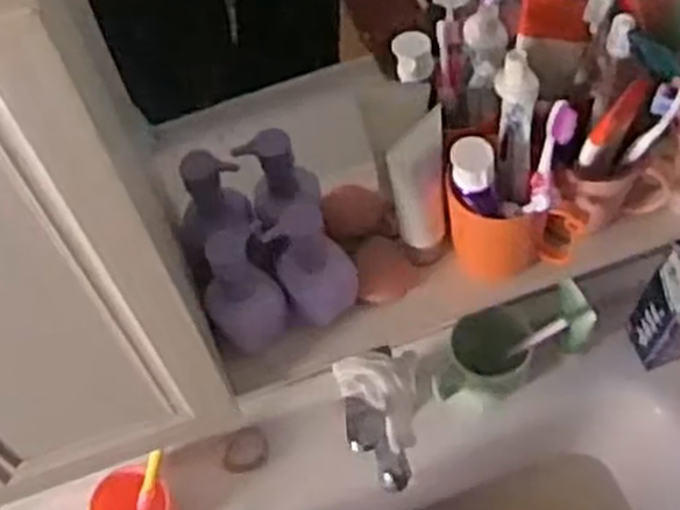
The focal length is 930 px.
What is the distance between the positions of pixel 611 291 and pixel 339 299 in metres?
0.373

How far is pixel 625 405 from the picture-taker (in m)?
1.012

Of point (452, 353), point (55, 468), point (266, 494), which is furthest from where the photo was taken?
point (266, 494)

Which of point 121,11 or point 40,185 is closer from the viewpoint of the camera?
point 40,185

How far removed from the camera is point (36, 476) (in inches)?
29.38

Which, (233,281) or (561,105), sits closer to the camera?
(561,105)

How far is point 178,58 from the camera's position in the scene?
3.399 ft

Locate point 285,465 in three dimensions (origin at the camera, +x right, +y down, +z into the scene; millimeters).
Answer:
(-60, 235, 1042)

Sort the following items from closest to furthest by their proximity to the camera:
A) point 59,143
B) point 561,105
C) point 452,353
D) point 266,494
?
point 59,143
point 561,105
point 452,353
point 266,494

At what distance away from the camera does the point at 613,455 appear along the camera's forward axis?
101.8 centimetres

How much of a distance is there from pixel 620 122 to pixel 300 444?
52.2 centimetres

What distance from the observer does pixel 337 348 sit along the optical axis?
0.803 meters

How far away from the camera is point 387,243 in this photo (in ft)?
2.633

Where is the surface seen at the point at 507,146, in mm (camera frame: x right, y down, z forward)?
(129, -84, 711)

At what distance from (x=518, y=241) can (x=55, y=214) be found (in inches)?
15.77

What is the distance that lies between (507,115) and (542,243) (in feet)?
0.466

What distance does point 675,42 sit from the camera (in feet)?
2.736

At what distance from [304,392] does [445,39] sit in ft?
1.495

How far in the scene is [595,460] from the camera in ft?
3.381

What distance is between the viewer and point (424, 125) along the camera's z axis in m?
0.690

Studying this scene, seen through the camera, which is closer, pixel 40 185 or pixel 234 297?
pixel 40 185

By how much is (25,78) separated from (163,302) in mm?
213

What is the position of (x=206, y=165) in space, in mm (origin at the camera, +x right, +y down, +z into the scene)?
(-108, -72, 751)
